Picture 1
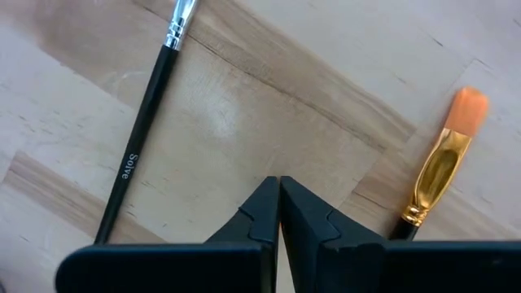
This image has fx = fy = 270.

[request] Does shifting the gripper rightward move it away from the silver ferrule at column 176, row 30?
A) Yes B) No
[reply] A
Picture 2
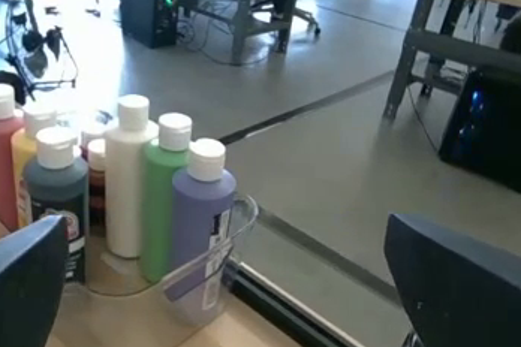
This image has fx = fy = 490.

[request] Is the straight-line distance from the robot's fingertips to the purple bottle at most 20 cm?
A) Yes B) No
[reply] B
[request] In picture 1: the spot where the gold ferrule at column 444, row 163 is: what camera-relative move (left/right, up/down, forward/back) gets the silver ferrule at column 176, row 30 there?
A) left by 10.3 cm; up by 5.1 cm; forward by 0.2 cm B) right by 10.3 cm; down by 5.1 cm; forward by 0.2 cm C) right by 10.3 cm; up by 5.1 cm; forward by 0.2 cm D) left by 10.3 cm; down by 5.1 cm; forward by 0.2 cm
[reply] B
